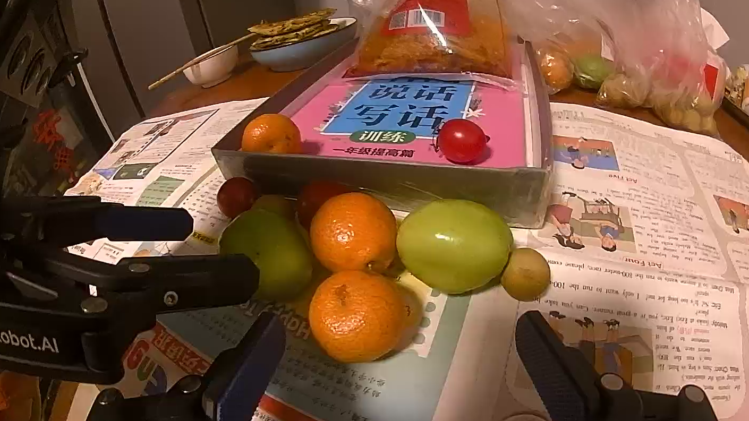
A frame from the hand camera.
Query: After exchanging the positions of the orange @ (356, 312) and the red tomato @ (462, 140), would the camera see the red tomato @ (462, 140) as the more distant of the two?
Result: no
Query: Would the red tomato @ (462, 140) need a longer hook than the orange @ (356, 312) to pull it in to the camera?
Result: yes
Query: If you read the image row by row starting at the bottom edge, which of the orange @ (356, 312) or the red tomato @ (462, 140) comes up first?
Result: the orange
